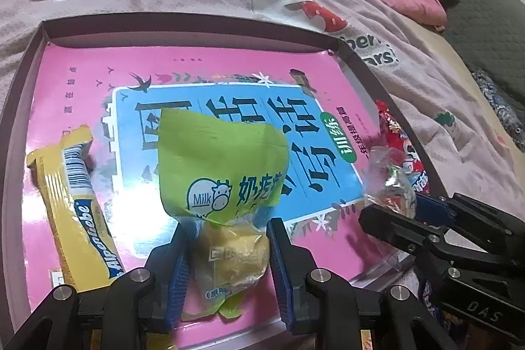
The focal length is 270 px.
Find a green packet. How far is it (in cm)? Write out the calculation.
Position in the image: (218, 169)
Edge pixels: (210, 221), (227, 121)
Apparent size = sqrt((227 - 210)^2 + (221 - 121)^2) = 101 px
Actual size ≈ 3.5 cm
Distance from the camera = focal length * actual size / apparent size = 270 * 3.5 / 101 = 9.4 cm
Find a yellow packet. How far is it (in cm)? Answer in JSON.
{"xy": [89, 260], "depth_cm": 8.8}
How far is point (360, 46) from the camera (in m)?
0.302
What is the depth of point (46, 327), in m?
0.049
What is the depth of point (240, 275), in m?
0.098
